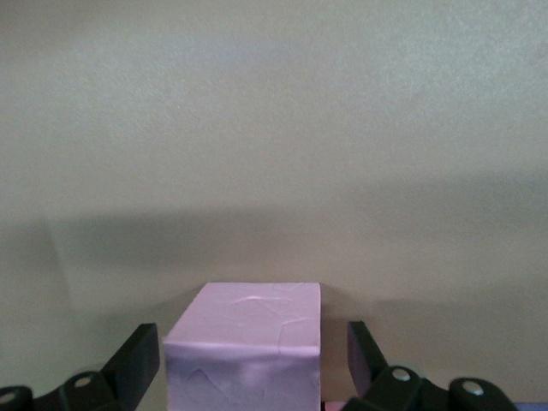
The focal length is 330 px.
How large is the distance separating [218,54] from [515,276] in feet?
0.614

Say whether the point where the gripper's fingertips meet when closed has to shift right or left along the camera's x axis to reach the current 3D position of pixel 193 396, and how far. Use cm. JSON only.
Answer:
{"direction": "left", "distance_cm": 2.2}

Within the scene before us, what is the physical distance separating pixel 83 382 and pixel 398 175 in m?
0.153

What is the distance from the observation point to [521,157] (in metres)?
0.157

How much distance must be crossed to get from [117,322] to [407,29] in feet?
0.728

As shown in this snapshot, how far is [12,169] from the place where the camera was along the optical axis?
187 mm

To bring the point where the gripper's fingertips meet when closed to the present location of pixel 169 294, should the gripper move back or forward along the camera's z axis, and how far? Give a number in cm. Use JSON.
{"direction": "forward", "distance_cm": 2.6}

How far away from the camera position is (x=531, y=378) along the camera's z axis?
175mm

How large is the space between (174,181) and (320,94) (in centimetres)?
8.8

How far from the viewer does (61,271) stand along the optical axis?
0.642ft

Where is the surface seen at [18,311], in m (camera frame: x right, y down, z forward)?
(-0.160, 0.065, 0.204)

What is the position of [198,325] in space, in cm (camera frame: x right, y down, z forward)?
(-3.2, 4.9, 13.7)

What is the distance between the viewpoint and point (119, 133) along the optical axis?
0.579 ft

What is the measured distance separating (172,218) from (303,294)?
0.267 ft

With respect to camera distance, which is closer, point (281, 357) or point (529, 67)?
point (281, 357)

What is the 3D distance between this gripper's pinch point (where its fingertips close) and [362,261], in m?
0.065

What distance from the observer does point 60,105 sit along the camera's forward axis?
0.582 feet

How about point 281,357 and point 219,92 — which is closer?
point 281,357

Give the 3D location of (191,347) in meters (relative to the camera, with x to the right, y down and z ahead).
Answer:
(-0.032, 0.054, 0.126)

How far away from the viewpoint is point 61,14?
0.169 meters

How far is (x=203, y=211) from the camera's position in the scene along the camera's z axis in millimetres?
179

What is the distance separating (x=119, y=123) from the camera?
0.176 m

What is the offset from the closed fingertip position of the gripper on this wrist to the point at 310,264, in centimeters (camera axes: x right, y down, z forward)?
(2.9, -2.9, 1.4)

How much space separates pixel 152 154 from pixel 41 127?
6.6cm
